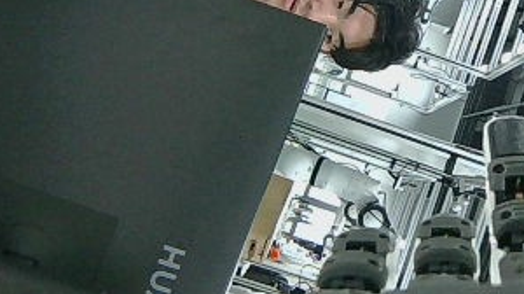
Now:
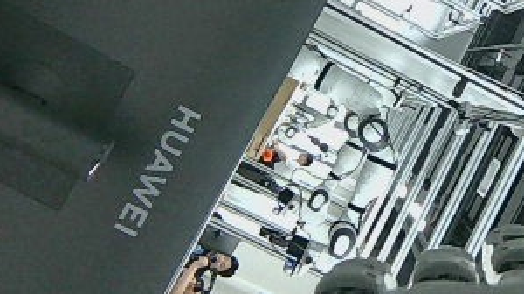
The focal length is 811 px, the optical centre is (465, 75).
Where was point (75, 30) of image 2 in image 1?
[58, 188]
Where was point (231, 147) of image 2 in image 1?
[218, 275]
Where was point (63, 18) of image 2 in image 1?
[46, 178]
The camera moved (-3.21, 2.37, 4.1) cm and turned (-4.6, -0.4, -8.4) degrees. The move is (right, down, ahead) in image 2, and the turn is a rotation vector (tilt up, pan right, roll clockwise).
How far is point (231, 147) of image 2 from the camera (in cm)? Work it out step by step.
Same point in image 1: (218, 275)
Lens distortion: small
Without the rotation = (218, 275) rotated by (4.6, 0.4, 8.4) degrees = (206, 170)
Disparity in x = 206 - 231 = -25 px
Pixels from centre = 206 - 465 = -259 px
Depth = (focal length * move right - pixels from centre * move ahead) / disparity = (811 * (-3.21) - (-259) * 4.1) / (-25) = (-2603.31 - (-1061.9)) / (-25) = -1541.41 / (-25) = 61.7 cm
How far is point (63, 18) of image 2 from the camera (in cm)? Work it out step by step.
Same point in image 1: (46, 178)
Lens distortion: small
Without the rotation = (46, 178) rotated by (4.6, 0.4, 8.4) degrees = (49, 51)
Disparity in y = 51 - 18 = 33 px
Pixels from centre = 51 - 75 = -24 px
Depth = (focal length * move down - pixels from centre * move ahead) / disparity = (811 * 2.37 - (-24) * 4.1) / 33 = (1922.07 - (-98.4)) / 33 = 2020.47 / 33 = 61.2 cm
